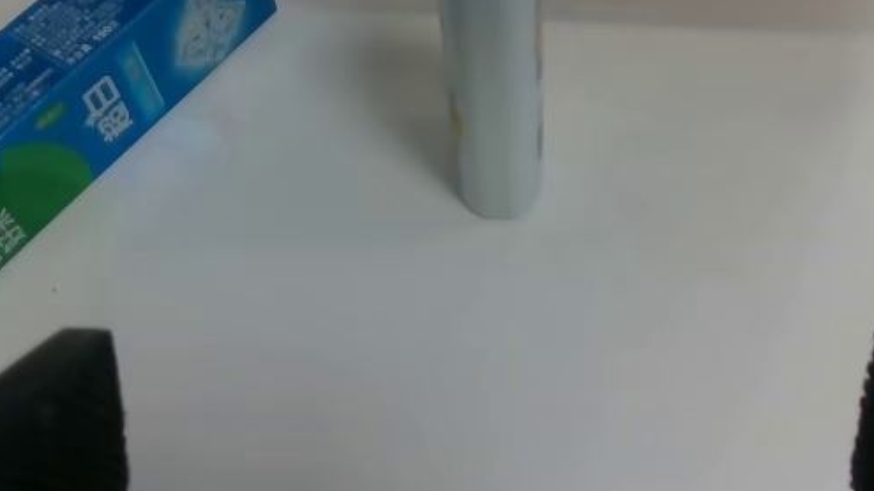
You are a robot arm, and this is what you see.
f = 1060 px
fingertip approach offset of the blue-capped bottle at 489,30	22.1cm
